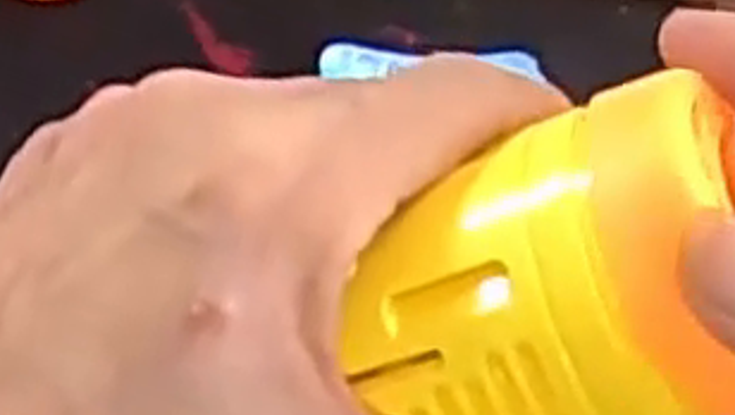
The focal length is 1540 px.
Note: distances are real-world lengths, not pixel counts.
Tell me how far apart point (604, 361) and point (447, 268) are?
2.8 cm

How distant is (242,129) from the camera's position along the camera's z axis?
22.9 cm

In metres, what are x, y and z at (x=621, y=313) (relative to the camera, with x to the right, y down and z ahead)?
(0.038, 0.016, 0.233)

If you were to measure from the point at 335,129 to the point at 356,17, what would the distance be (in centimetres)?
21.5

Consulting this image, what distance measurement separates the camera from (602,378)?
0.779 feet

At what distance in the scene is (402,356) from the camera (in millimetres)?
244

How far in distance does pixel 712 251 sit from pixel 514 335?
0.114 ft

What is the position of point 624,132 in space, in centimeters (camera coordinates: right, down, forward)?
(4.0, -1.2, 24.0)

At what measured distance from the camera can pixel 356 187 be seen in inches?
9.35

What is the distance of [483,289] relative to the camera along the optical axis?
0.779ft

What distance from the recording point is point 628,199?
9.14 inches

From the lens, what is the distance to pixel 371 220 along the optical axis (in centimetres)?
23.9

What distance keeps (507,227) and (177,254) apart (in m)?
0.051

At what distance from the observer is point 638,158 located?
9.25 inches

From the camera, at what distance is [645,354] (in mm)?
237

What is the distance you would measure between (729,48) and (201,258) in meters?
0.093

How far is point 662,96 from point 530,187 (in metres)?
0.025

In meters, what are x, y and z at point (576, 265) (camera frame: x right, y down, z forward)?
(0.031, 0.009, 0.232)
